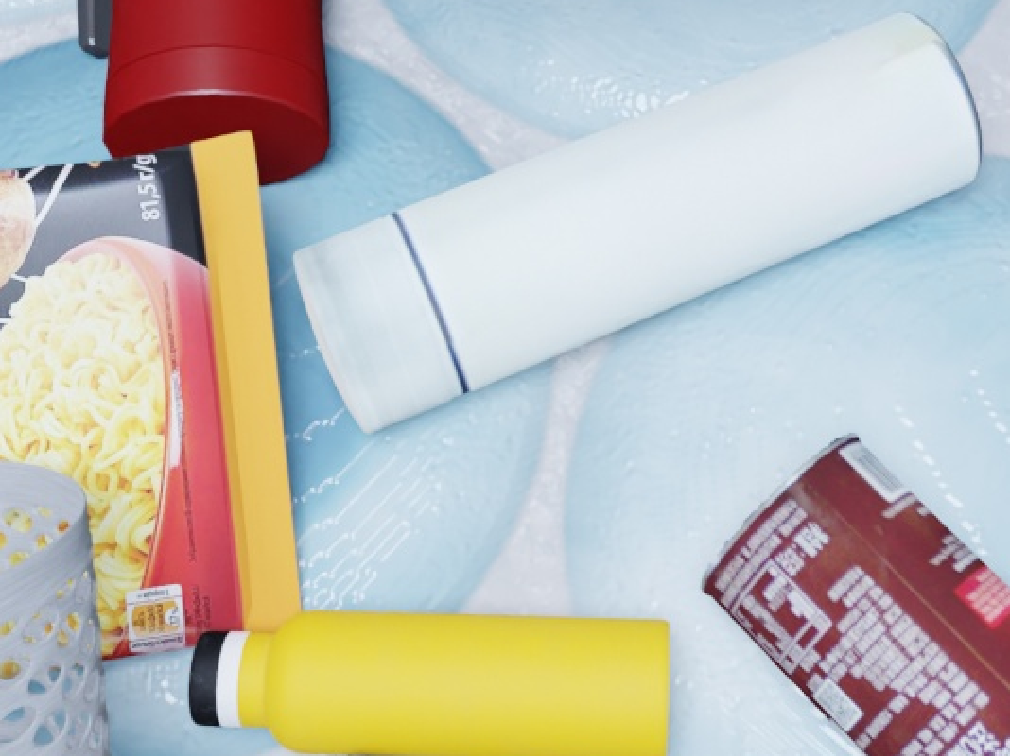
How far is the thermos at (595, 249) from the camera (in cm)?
58.6
